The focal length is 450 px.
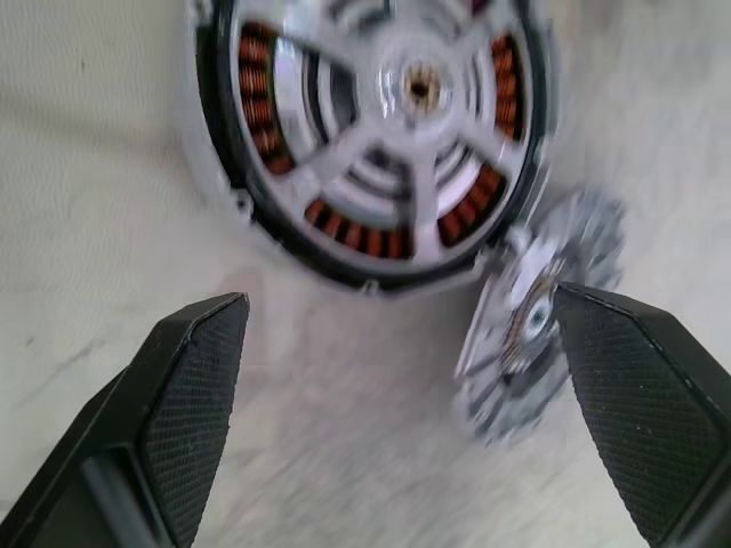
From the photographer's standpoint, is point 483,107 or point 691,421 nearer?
point 691,421

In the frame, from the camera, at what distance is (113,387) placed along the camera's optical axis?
65 millimetres

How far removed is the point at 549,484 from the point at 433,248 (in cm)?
12.7

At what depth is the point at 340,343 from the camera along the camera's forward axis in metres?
0.13

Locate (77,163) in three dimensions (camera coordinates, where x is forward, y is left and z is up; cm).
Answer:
(8.9, 5.7, 2.2)

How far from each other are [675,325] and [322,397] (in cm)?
9.0

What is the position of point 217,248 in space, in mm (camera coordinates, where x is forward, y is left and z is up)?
(105, 34, 6)

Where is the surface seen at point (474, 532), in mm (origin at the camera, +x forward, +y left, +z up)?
(169, -43, -99)

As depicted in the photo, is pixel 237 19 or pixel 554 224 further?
pixel 554 224

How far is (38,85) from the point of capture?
0.275 feet

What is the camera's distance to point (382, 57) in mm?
103

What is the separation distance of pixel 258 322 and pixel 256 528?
60 mm

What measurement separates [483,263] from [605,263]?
6.7 cm

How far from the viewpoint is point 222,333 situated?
3.53 inches

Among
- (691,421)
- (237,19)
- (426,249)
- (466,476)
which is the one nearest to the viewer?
(691,421)

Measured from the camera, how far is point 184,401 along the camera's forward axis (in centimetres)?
6.8

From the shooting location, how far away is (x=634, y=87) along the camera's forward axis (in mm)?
162

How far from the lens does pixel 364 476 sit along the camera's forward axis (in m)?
0.14

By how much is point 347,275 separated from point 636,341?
6.2 centimetres

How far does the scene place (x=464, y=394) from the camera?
0.14 m

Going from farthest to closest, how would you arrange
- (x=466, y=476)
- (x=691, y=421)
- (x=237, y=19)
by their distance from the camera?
1. (x=466, y=476)
2. (x=237, y=19)
3. (x=691, y=421)

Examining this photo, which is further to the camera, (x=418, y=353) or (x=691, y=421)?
(x=418, y=353)

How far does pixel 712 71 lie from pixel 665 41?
3.6 cm
